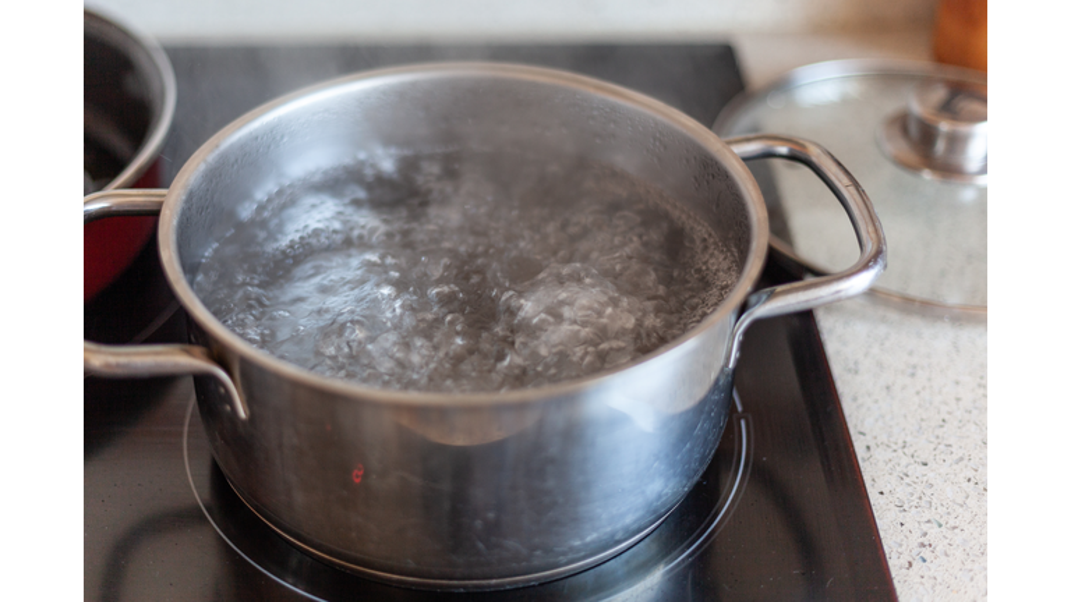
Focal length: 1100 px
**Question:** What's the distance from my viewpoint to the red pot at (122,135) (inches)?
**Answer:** Looks like 23.2 inches.

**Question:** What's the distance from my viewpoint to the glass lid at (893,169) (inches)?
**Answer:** Looks like 23.5 inches.

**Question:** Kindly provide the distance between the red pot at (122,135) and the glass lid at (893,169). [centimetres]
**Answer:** Looks like 41.7 centimetres.

